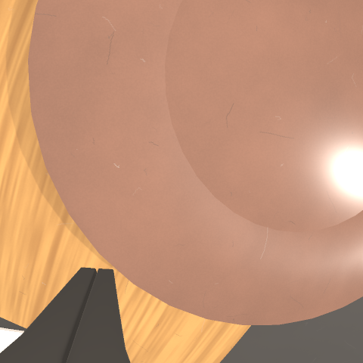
Comparing the spot at pixel column 95, row 2 and the plate at column 252, row 142, the smaller distance from the camera belongs to the spot at pixel column 95, row 2.
The scene depth at the spot at pixel column 95, row 138 is twelve centimetres.
Comparing how far the spot at pixel column 156, row 9 and the spot at pixel column 180, row 264 are from the camera, the farther is the spot at pixel column 180, row 264.
From the viewpoint of this photo, the spot at pixel column 198, row 175 is thirteen centimetres away.
